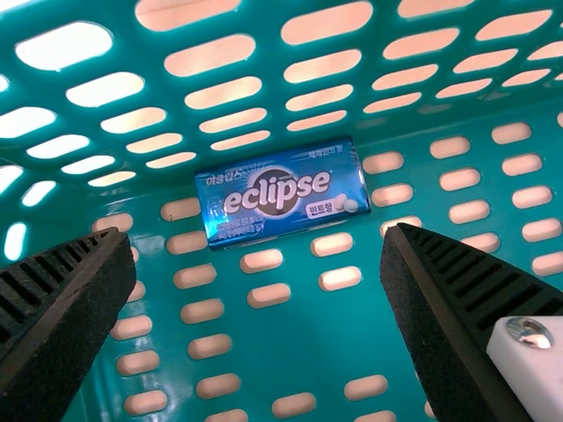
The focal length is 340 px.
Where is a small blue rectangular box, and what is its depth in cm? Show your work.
Location: (273, 195)
Edge pixels: (202, 212), (362, 174)
Span in pixels = sqrt((362 - 202)^2 + (212 - 174)^2) = 164 px
True span: about 7.6 cm
Depth = focal length * true span / span in pixels = 340 * 7.6 / 164 = 15.8 cm
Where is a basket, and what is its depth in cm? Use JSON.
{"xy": [126, 96], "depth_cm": 10.4}
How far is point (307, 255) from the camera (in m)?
0.18
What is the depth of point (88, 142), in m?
0.12
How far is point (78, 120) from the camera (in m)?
0.11
